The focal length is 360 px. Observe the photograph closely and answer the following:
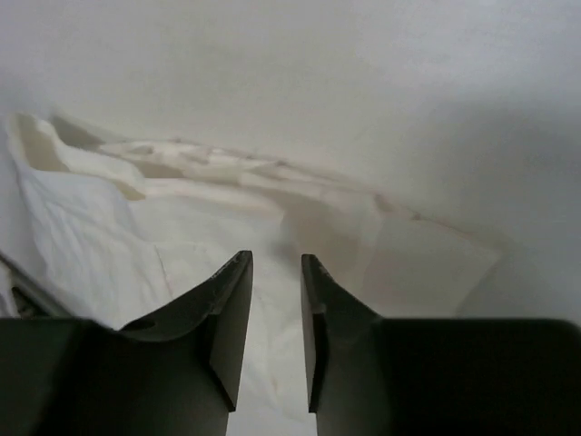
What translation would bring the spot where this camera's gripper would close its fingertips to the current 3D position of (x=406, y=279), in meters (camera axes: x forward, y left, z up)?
(0.045, -0.070, -0.013)

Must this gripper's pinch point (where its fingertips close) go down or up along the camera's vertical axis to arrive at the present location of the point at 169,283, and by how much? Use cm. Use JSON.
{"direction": "down", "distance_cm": 3.4}

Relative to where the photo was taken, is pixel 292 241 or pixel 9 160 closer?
pixel 292 241

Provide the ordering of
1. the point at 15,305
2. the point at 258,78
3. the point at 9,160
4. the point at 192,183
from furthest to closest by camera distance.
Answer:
the point at 15,305, the point at 9,160, the point at 192,183, the point at 258,78

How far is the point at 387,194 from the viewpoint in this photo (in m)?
0.184

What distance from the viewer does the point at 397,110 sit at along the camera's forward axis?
0.168 meters

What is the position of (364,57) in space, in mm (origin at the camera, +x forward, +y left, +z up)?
(168, -36, 80)

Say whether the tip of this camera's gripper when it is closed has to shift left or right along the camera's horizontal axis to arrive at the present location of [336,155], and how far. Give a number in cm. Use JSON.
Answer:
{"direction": "right", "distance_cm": 3.2}

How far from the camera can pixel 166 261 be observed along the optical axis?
28.8 centimetres

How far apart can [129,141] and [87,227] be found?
10.4 centimetres

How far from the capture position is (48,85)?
32.7cm

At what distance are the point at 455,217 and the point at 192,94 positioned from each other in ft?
0.586

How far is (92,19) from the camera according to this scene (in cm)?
26.3

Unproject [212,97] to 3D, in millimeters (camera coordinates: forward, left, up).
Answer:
(224, 49, 81)

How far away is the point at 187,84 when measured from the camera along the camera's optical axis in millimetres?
232

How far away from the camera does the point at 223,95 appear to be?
8.64 inches

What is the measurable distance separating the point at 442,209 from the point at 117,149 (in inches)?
9.88

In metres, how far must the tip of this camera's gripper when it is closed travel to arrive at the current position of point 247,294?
0.020

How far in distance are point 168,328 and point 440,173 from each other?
14.2 cm

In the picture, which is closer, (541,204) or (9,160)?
(541,204)

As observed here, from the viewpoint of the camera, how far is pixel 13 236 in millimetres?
524

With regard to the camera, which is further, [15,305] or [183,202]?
[15,305]

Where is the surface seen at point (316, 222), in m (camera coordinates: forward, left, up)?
(0.210, -0.016, 0.001)

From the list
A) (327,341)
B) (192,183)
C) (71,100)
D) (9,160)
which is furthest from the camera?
(9,160)

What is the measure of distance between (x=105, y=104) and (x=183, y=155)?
9.9 cm

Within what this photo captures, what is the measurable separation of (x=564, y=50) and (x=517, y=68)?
0.048ft

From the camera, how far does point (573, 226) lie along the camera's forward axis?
14.5 centimetres
